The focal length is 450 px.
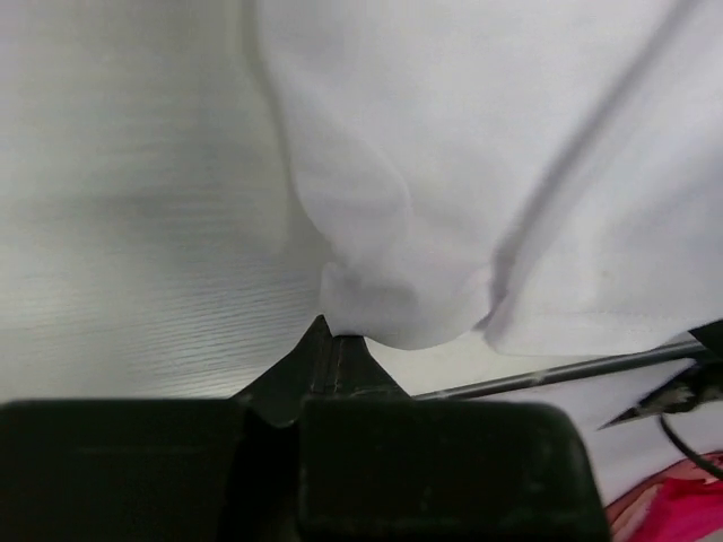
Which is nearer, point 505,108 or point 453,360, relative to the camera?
point 505,108

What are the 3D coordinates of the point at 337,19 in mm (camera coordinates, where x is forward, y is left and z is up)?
(98, 3, 57)

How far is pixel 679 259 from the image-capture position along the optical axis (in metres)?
0.214

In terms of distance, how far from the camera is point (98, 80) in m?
0.096

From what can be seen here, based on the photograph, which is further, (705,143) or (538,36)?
(705,143)

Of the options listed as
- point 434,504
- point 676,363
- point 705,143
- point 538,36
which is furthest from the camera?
point 676,363

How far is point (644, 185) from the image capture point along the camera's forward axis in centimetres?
17.0

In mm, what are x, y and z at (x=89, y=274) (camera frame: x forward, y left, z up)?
(131, 78, 0)

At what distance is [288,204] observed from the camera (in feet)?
0.435

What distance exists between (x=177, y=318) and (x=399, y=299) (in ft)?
0.266

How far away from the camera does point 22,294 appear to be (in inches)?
5.09

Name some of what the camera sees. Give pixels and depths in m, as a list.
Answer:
- white cloth (452,203): 0.149 m

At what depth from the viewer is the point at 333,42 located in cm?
10.1

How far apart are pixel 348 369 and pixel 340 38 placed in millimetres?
75

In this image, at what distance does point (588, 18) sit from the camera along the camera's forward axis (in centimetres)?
11.6

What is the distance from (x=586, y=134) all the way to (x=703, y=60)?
38 millimetres

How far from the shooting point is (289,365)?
98mm

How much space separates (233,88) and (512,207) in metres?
0.103
